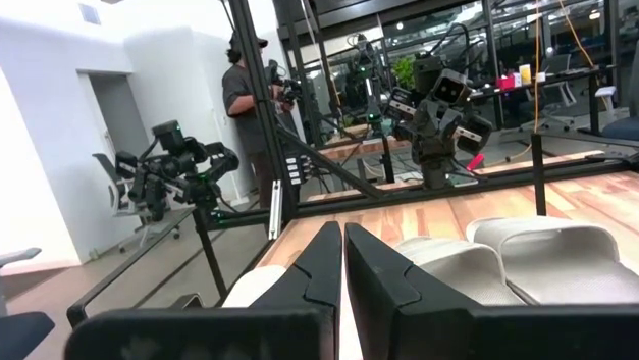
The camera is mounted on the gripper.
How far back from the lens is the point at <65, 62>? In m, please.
Around 3.554 meters.
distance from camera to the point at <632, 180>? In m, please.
Roughly 0.615 meters.
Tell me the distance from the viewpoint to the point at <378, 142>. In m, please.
About 1.764 meters.
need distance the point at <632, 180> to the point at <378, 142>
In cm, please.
They're about 119.7 centimeters apart.
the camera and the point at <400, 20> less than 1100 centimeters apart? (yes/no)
yes
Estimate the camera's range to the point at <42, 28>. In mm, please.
Roughly 3382 millimeters from the viewpoint.
